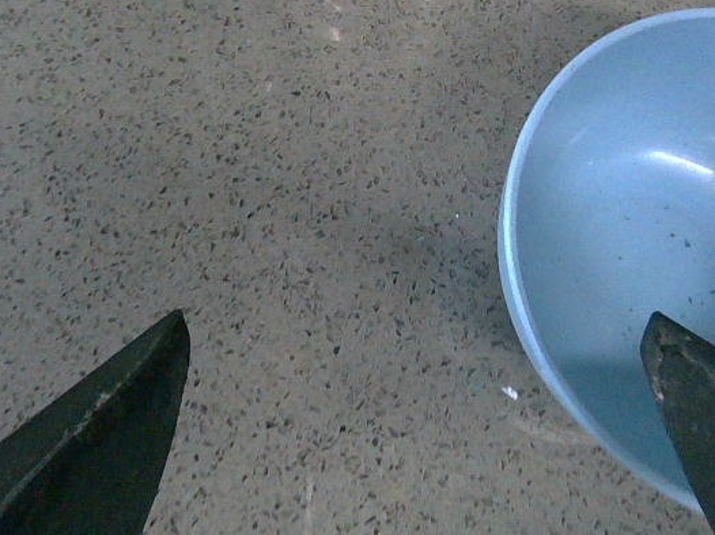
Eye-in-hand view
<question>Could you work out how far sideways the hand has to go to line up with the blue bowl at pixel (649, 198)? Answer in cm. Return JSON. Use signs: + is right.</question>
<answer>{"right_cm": 9.6}</answer>
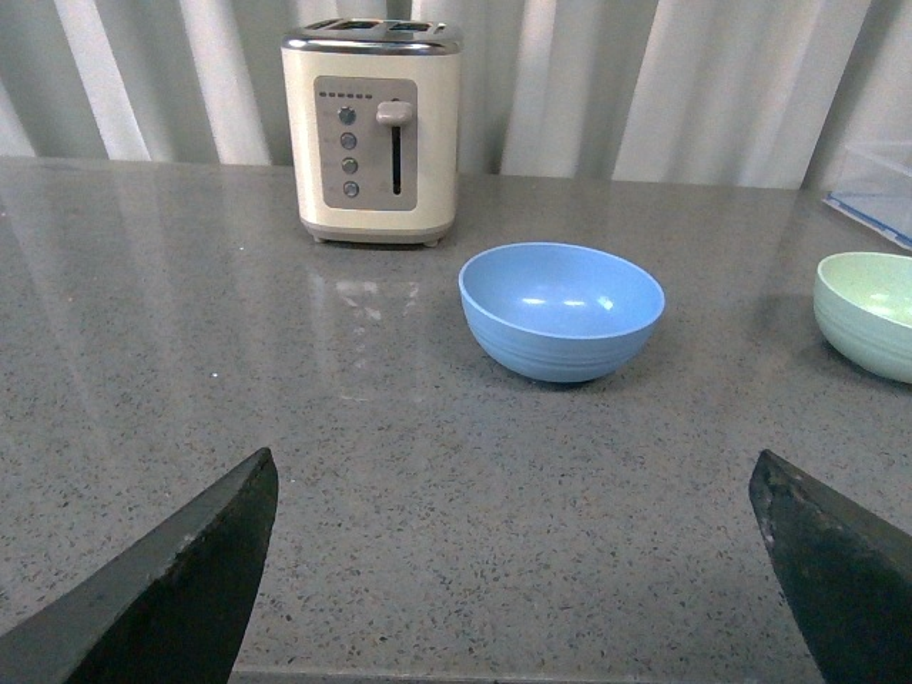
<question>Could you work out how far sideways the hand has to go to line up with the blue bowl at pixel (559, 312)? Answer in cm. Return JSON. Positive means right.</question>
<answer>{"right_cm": 7.1}</answer>
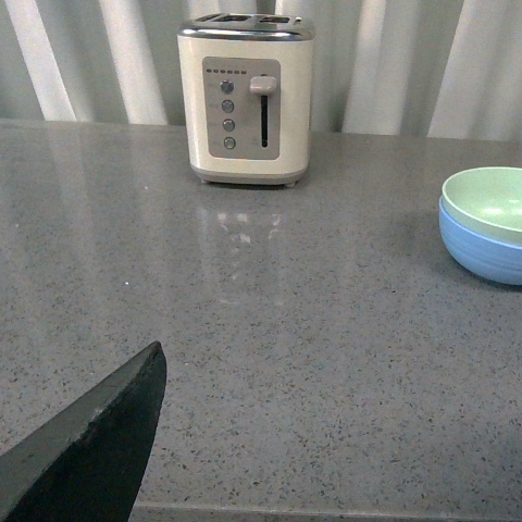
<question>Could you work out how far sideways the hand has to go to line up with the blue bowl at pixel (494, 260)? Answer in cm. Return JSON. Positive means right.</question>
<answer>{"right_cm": 15.0}</answer>
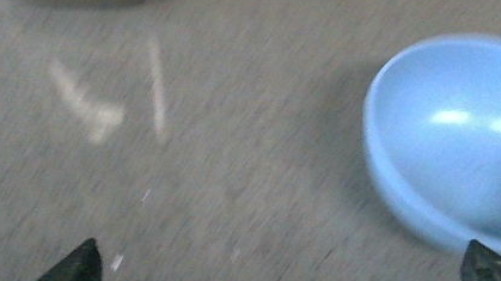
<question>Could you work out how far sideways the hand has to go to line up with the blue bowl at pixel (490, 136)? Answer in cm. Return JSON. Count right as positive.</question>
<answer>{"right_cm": 14.5}</answer>
